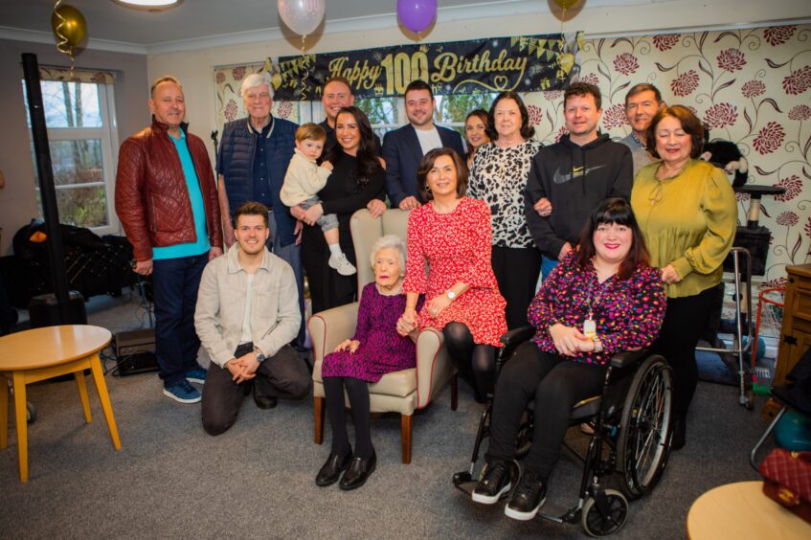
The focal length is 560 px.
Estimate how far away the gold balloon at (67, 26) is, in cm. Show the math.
Edge pixels: (65, 4), (65, 49)
Actual size: about 33.8 cm
Apparent size = 49 - 4 = 45 px
Distance from the camera = focal length * actual size / apparent size = 560 * 33.8 / 45 = 420.6 cm
